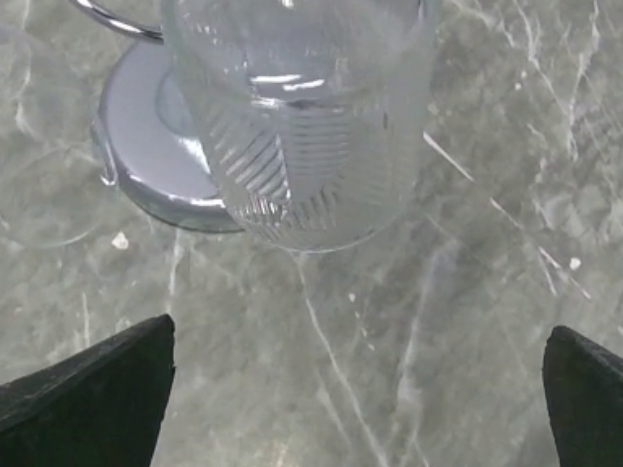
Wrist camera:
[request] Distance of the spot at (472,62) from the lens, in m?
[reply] 0.404 m
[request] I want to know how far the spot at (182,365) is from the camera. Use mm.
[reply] 343 mm
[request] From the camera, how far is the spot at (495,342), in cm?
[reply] 33.3 cm
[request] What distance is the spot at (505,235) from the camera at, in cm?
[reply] 35.7 cm
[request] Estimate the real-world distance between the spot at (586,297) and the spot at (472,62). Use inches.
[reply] 6.6 in
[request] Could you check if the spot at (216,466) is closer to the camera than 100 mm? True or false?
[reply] false
